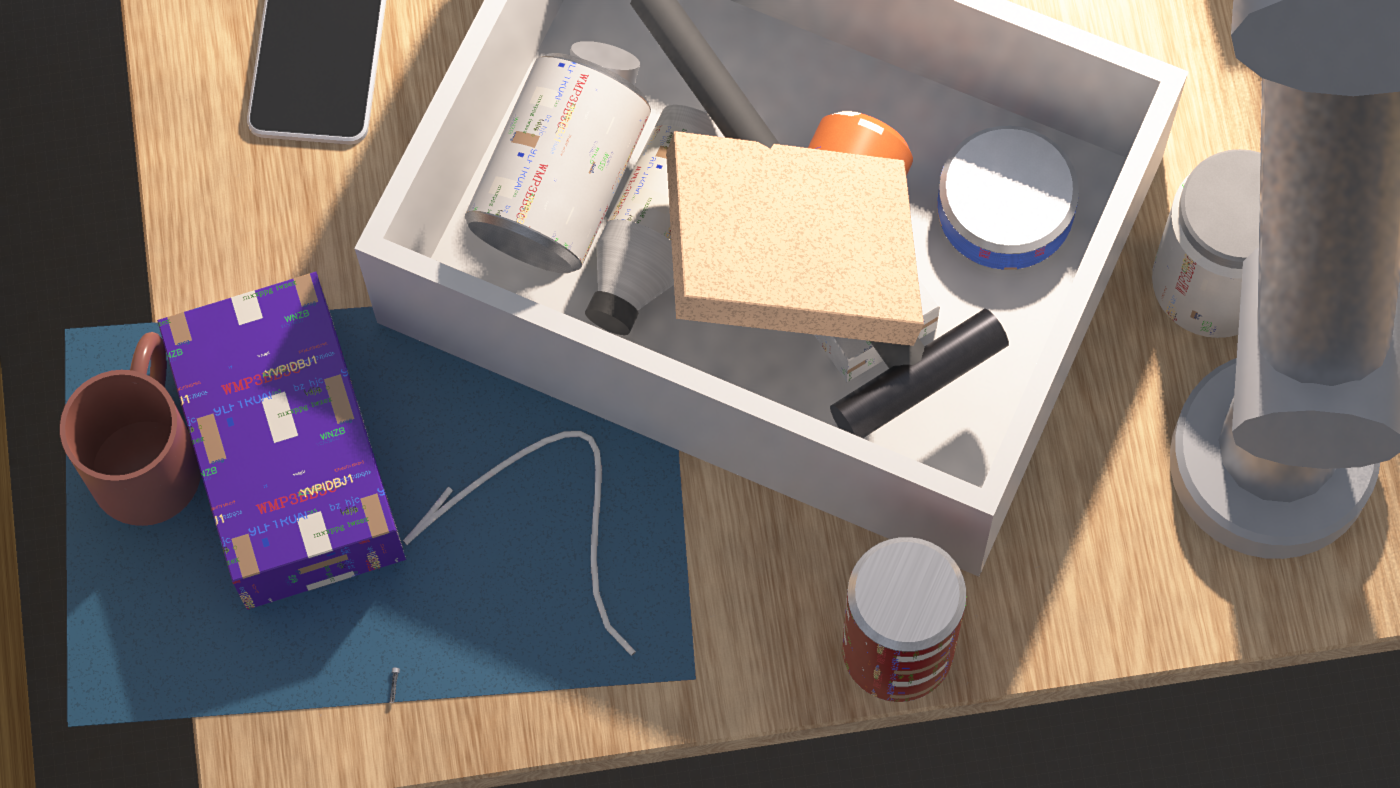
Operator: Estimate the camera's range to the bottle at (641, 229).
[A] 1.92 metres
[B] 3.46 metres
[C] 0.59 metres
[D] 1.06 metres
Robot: [A]
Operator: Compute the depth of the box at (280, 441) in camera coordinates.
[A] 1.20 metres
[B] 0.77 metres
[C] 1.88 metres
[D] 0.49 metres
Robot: [C]
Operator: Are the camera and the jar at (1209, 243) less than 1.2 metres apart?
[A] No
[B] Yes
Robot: [A]
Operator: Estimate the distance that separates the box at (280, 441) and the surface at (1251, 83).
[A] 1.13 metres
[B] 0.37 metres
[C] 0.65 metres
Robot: [C]
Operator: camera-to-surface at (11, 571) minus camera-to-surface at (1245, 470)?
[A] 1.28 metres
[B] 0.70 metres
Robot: [B]
